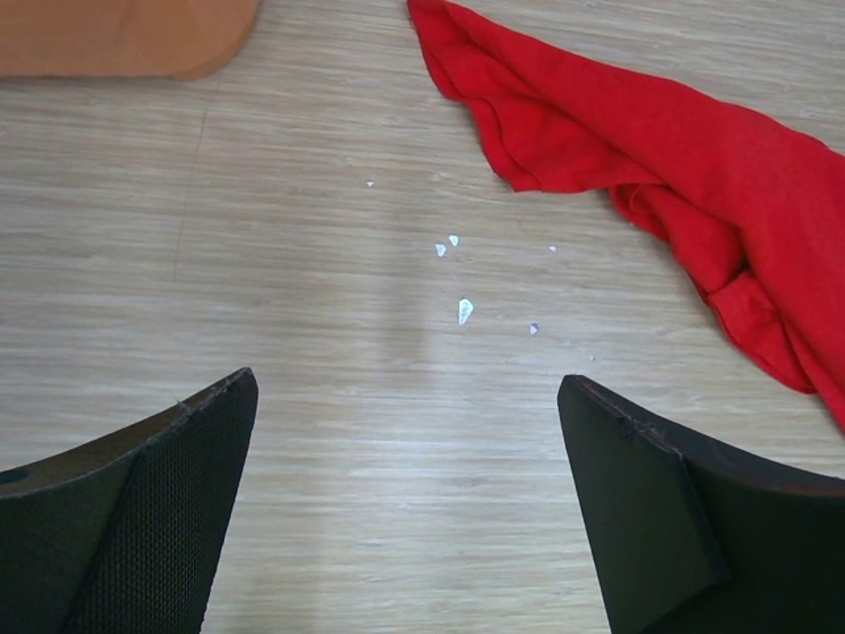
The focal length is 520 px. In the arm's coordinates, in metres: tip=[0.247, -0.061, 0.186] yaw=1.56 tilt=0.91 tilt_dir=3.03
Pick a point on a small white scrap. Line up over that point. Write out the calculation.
Small white scrap: pixel (465, 307)
Where the gripper would land: (379, 357)
Error right in the image ≈ 0.054 m
Error up in the image ≈ 0.032 m
Image right, in the arm's axes = (cos(yaw), sin(yaw)) = (cos(1.56), sin(1.56)) = (0.011, 1.000)
Image up, in the arm's axes = (-sin(yaw), cos(yaw)) = (-1.000, 0.011)
Move = error right × image right + error up × image up = 0.054 × (0.011, 1.000) + 0.032 × (-1.000, 0.011) = (-0.031, 0.054) m
Target = tip + move = (0.247, -0.061) + (-0.031, 0.054) = (0.216, -0.007) m
Distance to move = √((-0.031)² + 0.054²) = 0.062 m
Lined up before the move (within 0.02 m)? 0.062 ≥ 0.02, so no
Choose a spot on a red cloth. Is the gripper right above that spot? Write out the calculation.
Red cloth: pixel (743, 192)
Where the gripper would land: (379, 357)
Error right in the image ≈ 0.216 m
Error up in the image ≈ 0.099 m
Image right, in the arm's axes = (cos(yaw), sin(yaw)) = (cos(1.56), sin(1.56)) = (0.011, 1.000)
Image up, in the arm's axes = (-sin(yaw), cos(yaw)) = (-1.000, 0.011)
Move = error right × image right + error up × image up = 0.216 × (0.011, 1.000) + 0.099 × (-1.000, 0.011) = (-0.097, 0.217) m
Target = tip + move = (0.247, -0.061) + (-0.097, 0.217) = (0.150, 0.156) m
Distance to move = √((-0.097)² + 0.217²) = 0.238 m
Lined up (within 0.02 m)? 0.238 ≥ 0.02, so no
